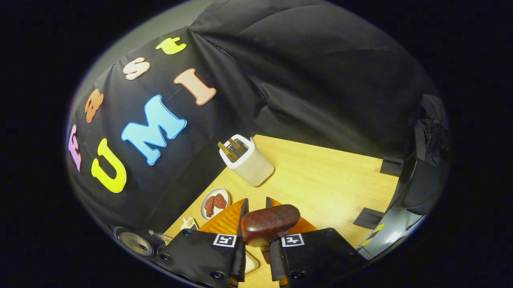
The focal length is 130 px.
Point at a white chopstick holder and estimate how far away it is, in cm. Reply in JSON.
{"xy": [247, 162], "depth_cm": 41.7}
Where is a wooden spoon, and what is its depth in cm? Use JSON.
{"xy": [269, 225], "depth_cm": 6.1}
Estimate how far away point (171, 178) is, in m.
0.620
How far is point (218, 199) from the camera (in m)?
0.525
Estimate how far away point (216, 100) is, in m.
0.752
